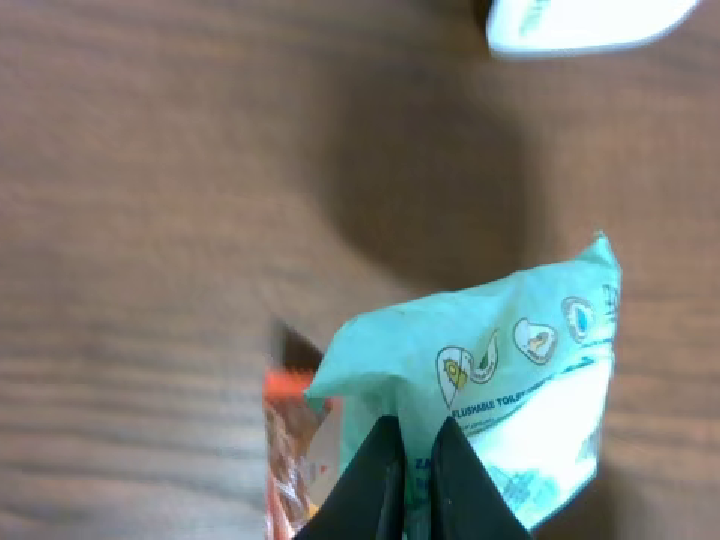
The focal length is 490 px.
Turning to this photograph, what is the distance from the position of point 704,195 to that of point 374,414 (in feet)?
0.691

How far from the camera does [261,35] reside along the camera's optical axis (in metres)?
0.213

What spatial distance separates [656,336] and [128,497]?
0.802 feet

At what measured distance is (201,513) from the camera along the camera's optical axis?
0.705 feet

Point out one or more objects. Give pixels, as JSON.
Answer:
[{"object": "packet", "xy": [518, 381]}, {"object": "scanner", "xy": [585, 23]}]

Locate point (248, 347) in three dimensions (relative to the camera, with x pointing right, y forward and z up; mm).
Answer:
(-47, 214, -33)

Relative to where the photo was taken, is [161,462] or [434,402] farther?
[161,462]

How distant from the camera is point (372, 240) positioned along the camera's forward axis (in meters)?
0.214

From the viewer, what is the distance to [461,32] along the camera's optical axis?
0.700 ft

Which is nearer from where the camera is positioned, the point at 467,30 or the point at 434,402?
the point at 434,402

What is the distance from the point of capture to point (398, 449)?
0.260 feet

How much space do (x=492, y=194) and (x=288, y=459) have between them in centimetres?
14.5

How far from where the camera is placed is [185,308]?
214 mm

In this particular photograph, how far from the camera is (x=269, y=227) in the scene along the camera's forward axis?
0.214 meters

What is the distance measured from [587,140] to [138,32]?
0.658ft

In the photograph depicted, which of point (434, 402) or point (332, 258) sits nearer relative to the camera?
point (434, 402)

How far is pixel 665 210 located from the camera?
21.3 centimetres

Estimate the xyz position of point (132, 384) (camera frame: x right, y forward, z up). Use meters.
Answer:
(-0.095, 0.214, -0.048)
